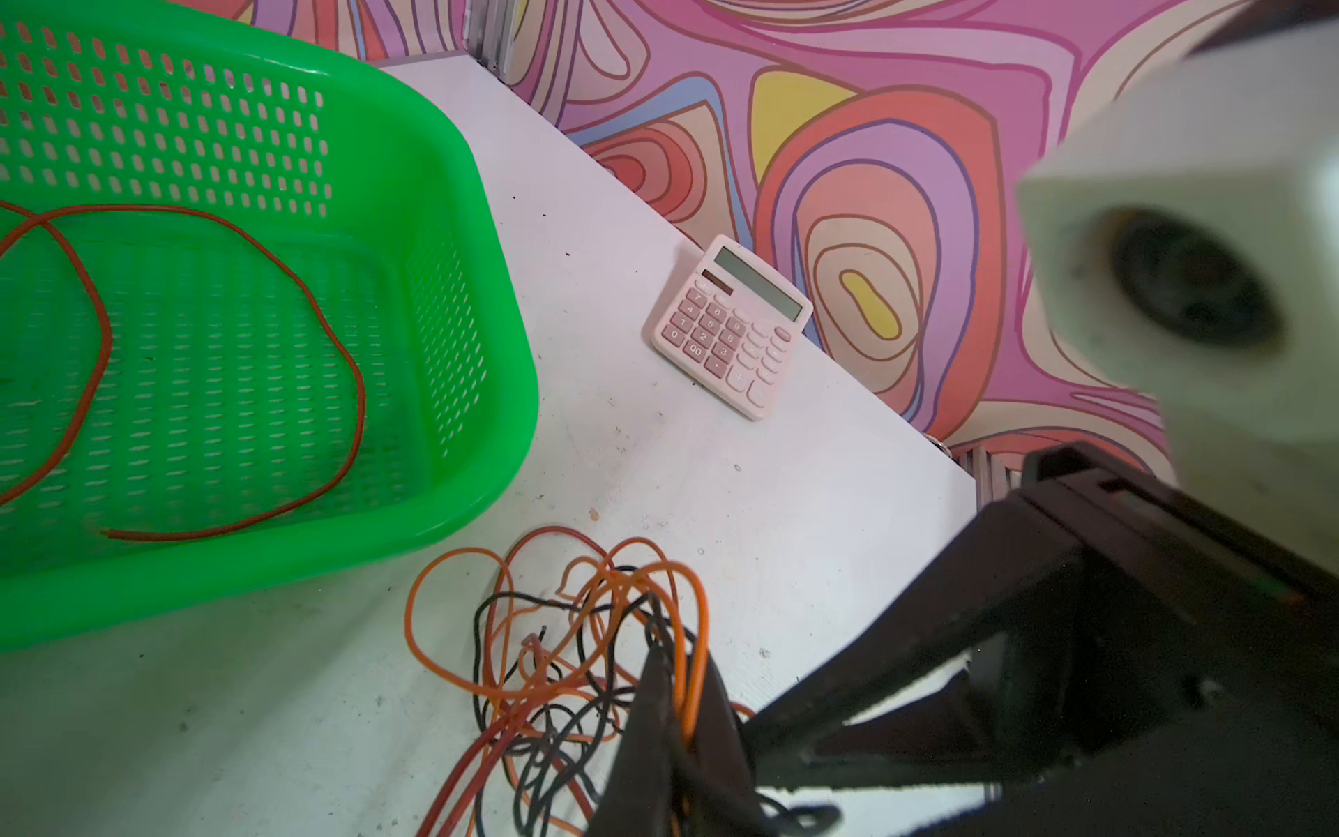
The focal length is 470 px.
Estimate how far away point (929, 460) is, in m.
0.50
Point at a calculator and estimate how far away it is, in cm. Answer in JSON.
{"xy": [727, 329], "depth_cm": 42.2}
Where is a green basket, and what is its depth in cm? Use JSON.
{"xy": [160, 102], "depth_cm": 23.3}
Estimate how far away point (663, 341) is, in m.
0.39
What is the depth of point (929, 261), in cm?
47.6
